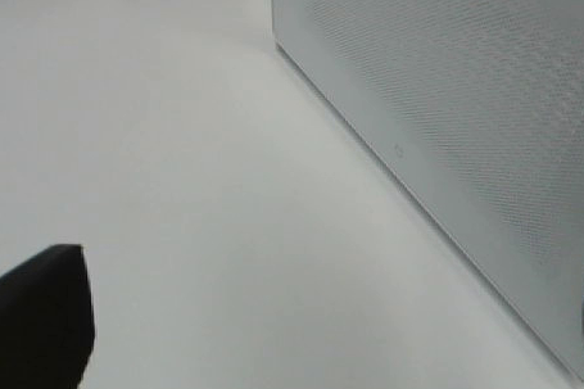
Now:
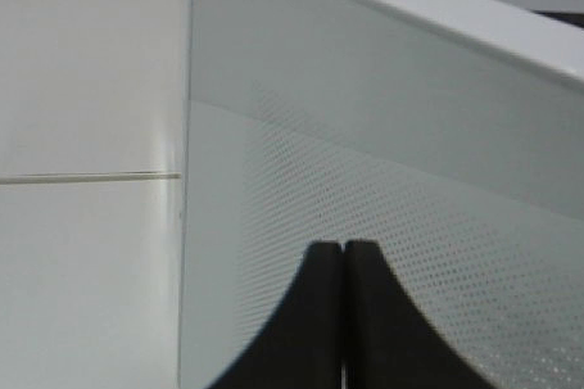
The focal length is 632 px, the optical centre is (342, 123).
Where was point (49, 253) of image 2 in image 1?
out of view
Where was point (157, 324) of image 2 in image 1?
[258, 5]
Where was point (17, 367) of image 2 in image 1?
[177, 23]
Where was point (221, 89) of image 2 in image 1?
out of view
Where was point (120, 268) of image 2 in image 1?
out of view
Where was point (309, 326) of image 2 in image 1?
on the gripper
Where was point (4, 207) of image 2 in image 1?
out of view
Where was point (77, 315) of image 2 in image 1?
out of view
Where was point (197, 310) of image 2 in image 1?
out of view
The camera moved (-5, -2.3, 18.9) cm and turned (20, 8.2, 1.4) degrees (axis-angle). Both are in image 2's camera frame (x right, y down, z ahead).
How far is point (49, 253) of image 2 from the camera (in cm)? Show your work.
Same point in image 1: out of view, so can't triangulate
Depth ≈ 43.9 cm
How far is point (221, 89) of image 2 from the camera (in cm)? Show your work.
Same point in image 1: out of view, so can't triangulate
Depth ≈ 21.4 cm
